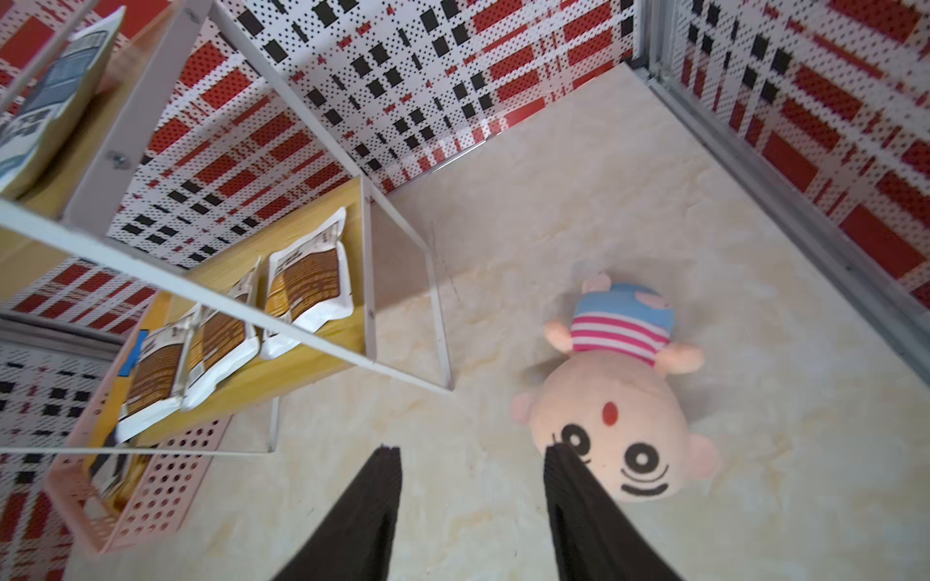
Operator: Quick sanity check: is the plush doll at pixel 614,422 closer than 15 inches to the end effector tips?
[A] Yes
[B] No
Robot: [A]
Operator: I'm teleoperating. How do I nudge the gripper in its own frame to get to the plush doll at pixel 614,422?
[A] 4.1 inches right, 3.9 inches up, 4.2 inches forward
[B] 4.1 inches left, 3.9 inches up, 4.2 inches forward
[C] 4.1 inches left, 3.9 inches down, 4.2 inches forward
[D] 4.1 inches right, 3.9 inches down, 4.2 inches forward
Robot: [D]
